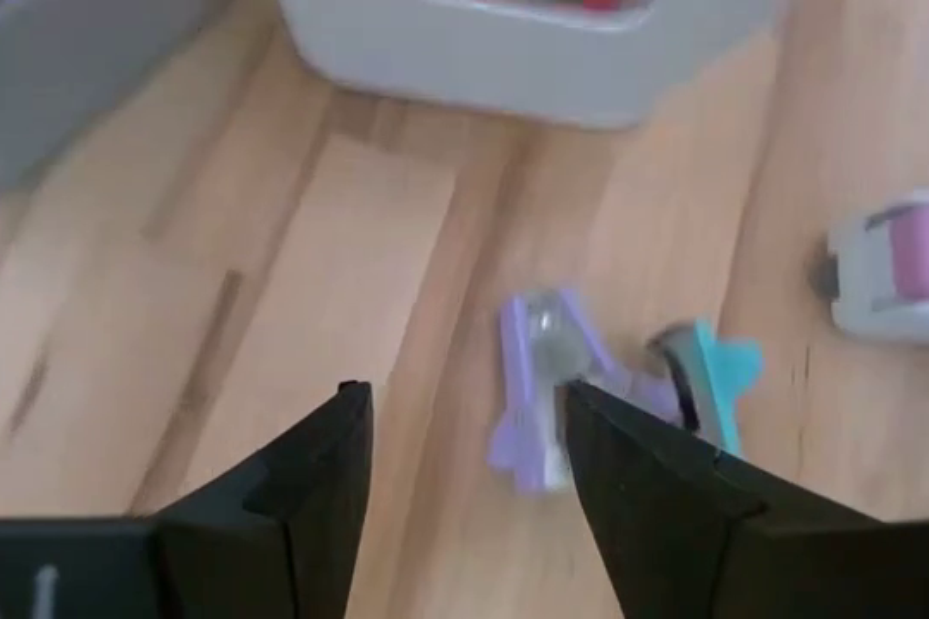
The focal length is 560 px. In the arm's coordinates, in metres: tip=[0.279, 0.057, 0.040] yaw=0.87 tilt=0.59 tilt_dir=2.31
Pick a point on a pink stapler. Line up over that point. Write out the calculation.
Pink stapler: pixel (890, 275)
Going straight down, the gripper lands at: (443, 424)
Gap right in the picture ≈ 0.121 m
Gap up in the picture ≈ 0.039 m
Picture right, in the arm's axes = (cos(yaw), sin(yaw)) = (cos(0.87), sin(0.87)) = (0.645, 0.764)
Picture up, in the arm's axes = (-sin(yaw), cos(yaw)) = (-0.764, 0.645)
Move = gap right × picture right + gap up × picture up = 0.121 × (0.645, 0.764) + 0.039 × (-0.764, 0.645) = (0.048, 0.118) m
Target = tip + move = (0.279, 0.057) + (0.048, 0.118) = (0.327, 0.175) m
Distance to move = √(0.048² + 0.118²) = 0.127 m
Lined up already (within 0.02 m)? 0.127 ≥ 0.02, so no
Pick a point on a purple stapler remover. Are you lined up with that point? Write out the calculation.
Purple stapler remover: pixel (553, 346)
Going straight down, the gripper lands at: (443, 424)
Gap right in the picture ≈ 0.029 m
Gap up in the picture ≈ 0.021 m
Picture right, in the arm's axes = (cos(yaw), sin(yaw)) = (cos(0.87), sin(0.87)) = (0.645, 0.764)
Picture up, in the arm's axes = (-sin(yaw), cos(yaw)) = (-0.764, 0.645)
Move = gap right × picture right + gap up × picture up = 0.029 × (0.645, 0.764) + 0.021 × (-0.764, 0.645) = (0.003, 0.036) m
Target = tip + move = (0.279, 0.057) + (0.003, 0.036) = (0.282, 0.093) m
Distance to move = √(0.003² + 0.036²) = 0.036 m
Lined up (within 0.02 m)? 0.036 ≥ 0.02, so no
